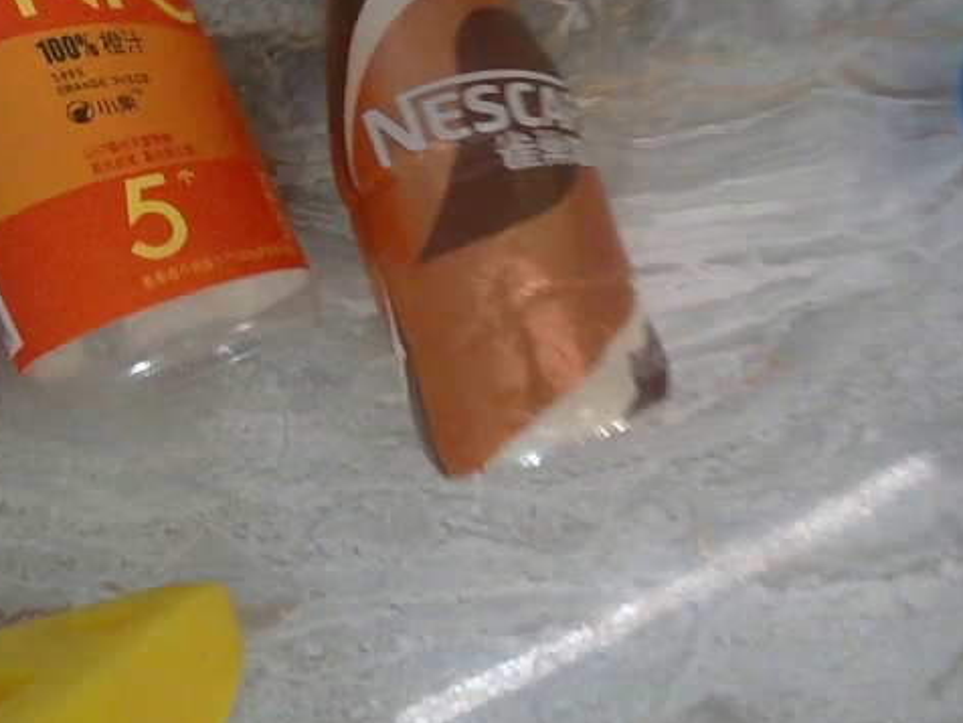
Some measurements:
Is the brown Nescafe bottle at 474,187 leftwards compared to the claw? Yes
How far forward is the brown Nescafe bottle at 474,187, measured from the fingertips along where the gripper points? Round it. 0.08 meters in the pointing direction.
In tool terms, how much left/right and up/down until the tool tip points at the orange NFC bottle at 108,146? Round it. Jog 0.09 meters to the left and 0.04 meters up.
